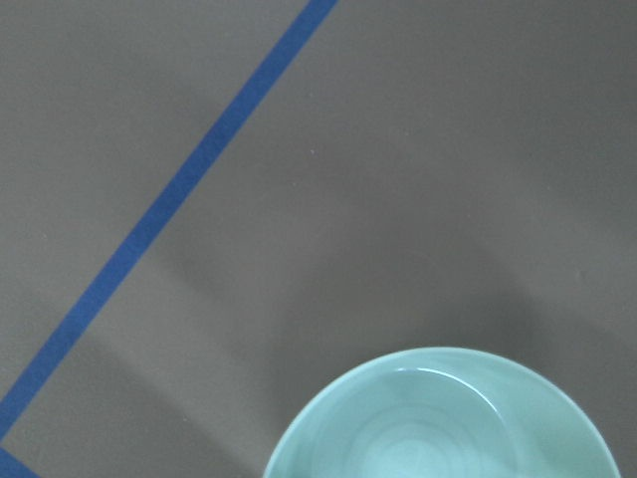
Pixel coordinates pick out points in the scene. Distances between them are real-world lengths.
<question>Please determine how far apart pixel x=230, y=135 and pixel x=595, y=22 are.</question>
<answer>roughly 16.5 centimetres</answer>
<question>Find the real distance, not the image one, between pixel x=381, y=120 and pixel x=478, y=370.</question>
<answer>roughly 10.9 centimetres</answer>
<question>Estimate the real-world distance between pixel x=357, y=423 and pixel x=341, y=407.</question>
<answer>roughly 0.9 centimetres</answer>
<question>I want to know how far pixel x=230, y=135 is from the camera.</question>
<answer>roughly 19.4 centimetres</answer>
